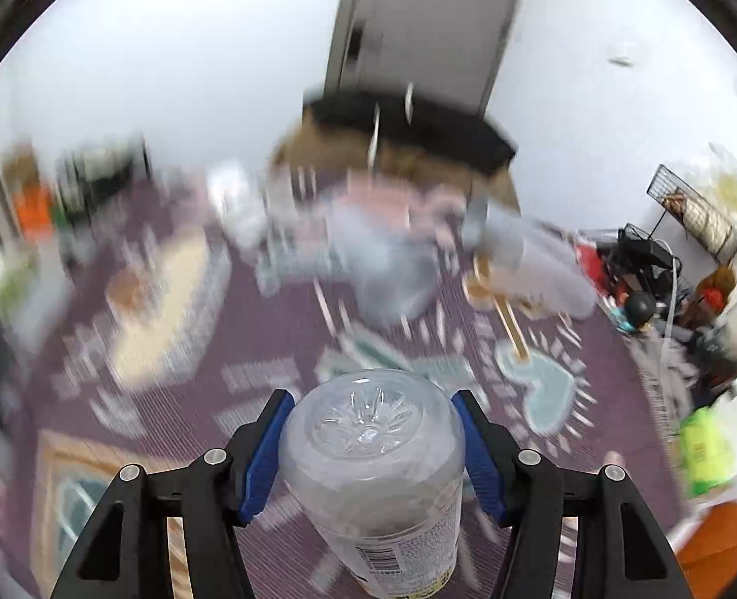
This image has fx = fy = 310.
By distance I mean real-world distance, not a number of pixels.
Euclidean distance the point at 425,145 to the point at 525,350: 49cm.
d(the point at 352,290, the point at 150,382): 23cm.
camera depth of the point at 425,145: 61cm.
the point at 471,74 camera distance: 129cm.
closest between the point at 556,286 and the point at 150,382: The point at 150,382.
